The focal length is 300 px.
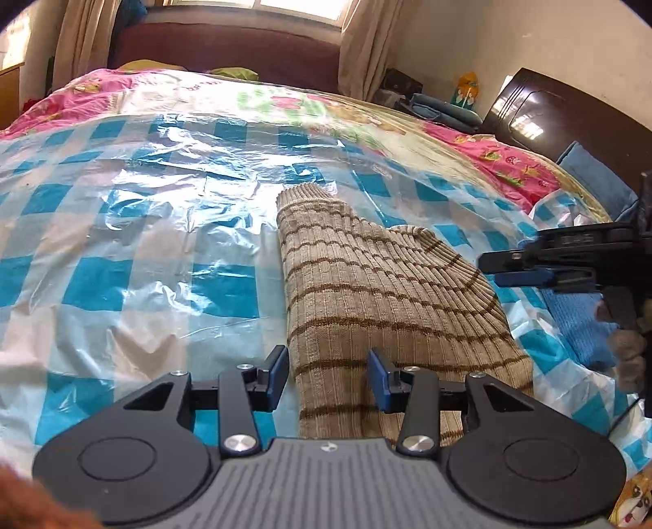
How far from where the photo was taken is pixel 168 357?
7.07 inches

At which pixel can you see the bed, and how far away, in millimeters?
(530, 163), 820 millimeters

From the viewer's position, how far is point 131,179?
0.290 metres

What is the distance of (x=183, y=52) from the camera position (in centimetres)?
140.6

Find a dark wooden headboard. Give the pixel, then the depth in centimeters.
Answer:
[562,110], 88.6 centimeters

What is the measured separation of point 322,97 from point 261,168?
793mm

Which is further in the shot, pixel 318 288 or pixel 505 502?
pixel 318 288

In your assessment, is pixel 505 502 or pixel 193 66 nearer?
pixel 505 502

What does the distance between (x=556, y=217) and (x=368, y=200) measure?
681mm

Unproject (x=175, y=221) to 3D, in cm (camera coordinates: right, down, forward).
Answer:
(-15.4, -6.2, 27.3)

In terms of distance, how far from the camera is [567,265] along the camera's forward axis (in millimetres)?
164

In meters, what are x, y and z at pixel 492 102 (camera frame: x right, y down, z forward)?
(0.988, -1.096, 1.408)

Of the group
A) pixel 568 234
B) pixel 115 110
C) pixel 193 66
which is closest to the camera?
pixel 568 234

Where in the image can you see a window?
(301, 5)

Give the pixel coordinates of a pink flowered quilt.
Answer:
[82,93]

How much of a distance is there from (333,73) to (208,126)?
5.893ft

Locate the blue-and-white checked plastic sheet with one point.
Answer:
(143, 244)

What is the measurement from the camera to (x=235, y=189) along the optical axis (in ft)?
1.173

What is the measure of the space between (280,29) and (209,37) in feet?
1.658

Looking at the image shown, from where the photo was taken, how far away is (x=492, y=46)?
1.271m

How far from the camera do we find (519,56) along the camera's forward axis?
1.115 metres

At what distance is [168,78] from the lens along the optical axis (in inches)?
27.98
